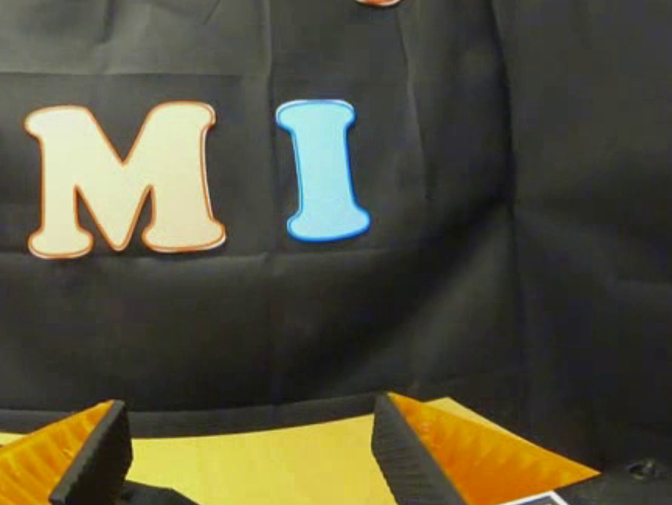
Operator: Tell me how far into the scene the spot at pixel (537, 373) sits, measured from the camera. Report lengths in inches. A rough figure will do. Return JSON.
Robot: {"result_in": 43}
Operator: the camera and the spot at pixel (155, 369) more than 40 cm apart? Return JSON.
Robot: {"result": true}
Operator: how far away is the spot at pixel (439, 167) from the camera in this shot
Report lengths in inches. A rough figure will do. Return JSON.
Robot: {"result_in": 38}
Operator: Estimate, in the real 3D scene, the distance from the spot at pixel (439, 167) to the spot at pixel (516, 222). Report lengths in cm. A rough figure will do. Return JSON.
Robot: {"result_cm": 26}
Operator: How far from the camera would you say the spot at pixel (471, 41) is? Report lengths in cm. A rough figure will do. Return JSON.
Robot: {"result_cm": 99}
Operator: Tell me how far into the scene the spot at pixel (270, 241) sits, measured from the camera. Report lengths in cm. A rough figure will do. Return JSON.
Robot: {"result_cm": 88}
